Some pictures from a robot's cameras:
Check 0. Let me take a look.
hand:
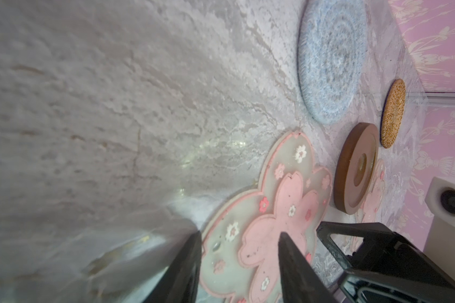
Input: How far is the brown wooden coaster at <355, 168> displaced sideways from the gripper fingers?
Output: For the brown wooden coaster at <355, 168>: 5.6 inches right.
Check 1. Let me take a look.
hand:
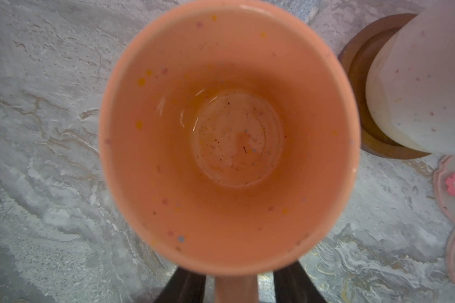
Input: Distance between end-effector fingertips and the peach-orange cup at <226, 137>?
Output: My estimate: 2.9 inches.
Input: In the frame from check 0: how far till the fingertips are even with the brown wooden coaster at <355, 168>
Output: 4.5 inches along the approach axis.
